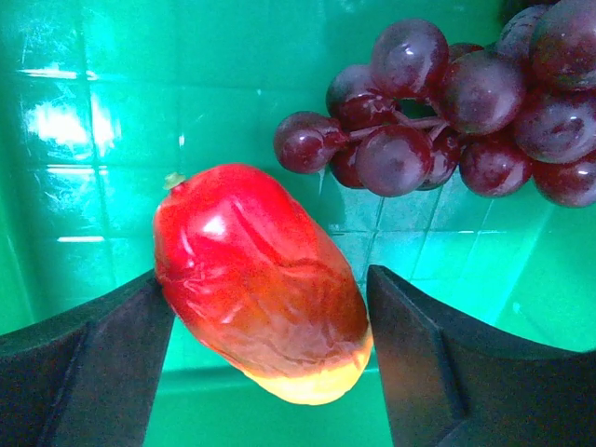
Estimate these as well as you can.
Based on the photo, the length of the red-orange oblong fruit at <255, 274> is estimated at 3.3 inches.
